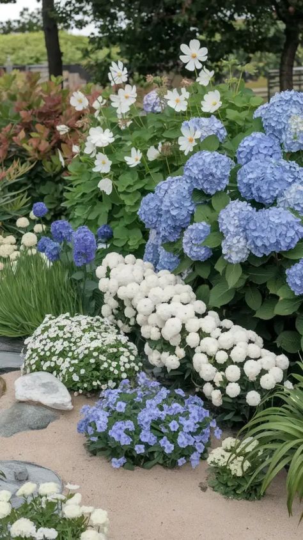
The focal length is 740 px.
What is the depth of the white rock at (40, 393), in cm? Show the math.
Edges: (14, 383), (71, 396)
Real size ≈ 31.5 cm
Size in the image = sqrt((71 - 14)^2 + (396 - 383)^2) = 58 px
Distance = focal length * real size / size in the image = 740 * 31.5 / 58 = 401.9 cm
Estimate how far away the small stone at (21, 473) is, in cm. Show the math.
Edges: (21, 467), (21, 482)
Real size ≈ 6.7 cm
Size in the image = 482 - 467 = 15 px
Distance = focal length * real size / size in the image = 740 * 6.7 / 15 = 330.5 cm
